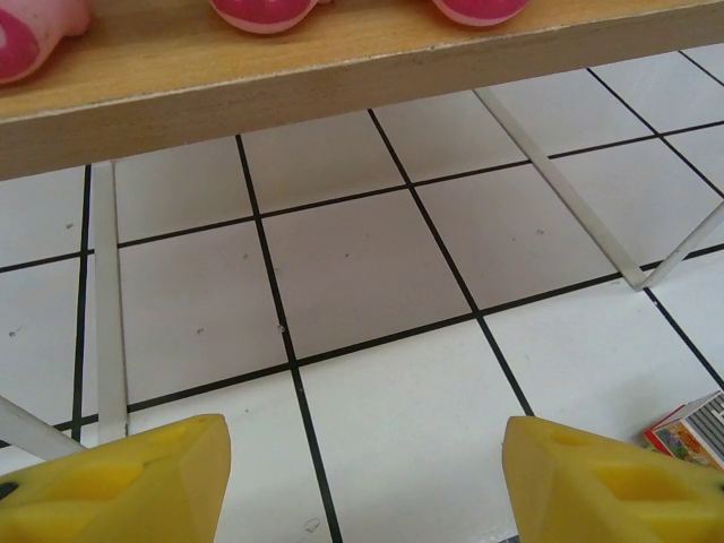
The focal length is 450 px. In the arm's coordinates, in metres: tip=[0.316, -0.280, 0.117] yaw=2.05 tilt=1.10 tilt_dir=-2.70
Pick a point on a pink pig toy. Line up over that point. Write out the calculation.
Pink pig toy: at (34, 25)
Spot straight below the gripper: (348, 517)
Offset right in the image: about -0.055 m
Offset up in the image: about 0.043 m
Image right, in the arm's axes = (cos(yaw), sin(yaw)) = (cos(2.05), sin(2.05)) = (-0.461, 0.887)
Image up, in the arm's axes = (-sin(yaw), cos(yaw)) = (-0.887, -0.461)
Move = offset right * image right + offset up * image up = -0.055 * (-0.461, 0.887) + 0.043 * (-0.887, -0.461) = (-0.013, -0.069) m
New position = tip + move = (0.316, -0.280) + (-0.013, -0.069) = (0.303, -0.349) m
Distance to move = sqrt((-0.013)^2 + (-0.069)^2) = 0.070 m
Lined up to begin with (within 0.02 m)? 0.070 >= 0.02, so no
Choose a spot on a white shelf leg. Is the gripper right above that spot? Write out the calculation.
White shelf leg: at (109, 311)
Spot straight below the gripper: (348, 517)
Offset right in the image: about -0.127 m
Offset up in the image: about 0.094 m
Image right, in the arm's axes = (cos(yaw), sin(yaw)) = (cos(2.05), sin(2.05)) = (-0.461, 0.887)
Image up, in the arm's axes = (-sin(yaw), cos(yaw)) = (-0.887, -0.461)
Move = offset right * image right + offset up * image up = -0.127 * (-0.461, 0.887) + 0.094 * (-0.887, -0.461) = (-0.025, -0.156) m
New position = tip + move = (0.316, -0.280) + (-0.025, -0.156) = (0.291, -0.436) m
Distance to move = sqrt((-0.025)^2 + (-0.156)^2) = 0.158 m
Lined up (within 0.02 m)? 0.158 >= 0.02, so no
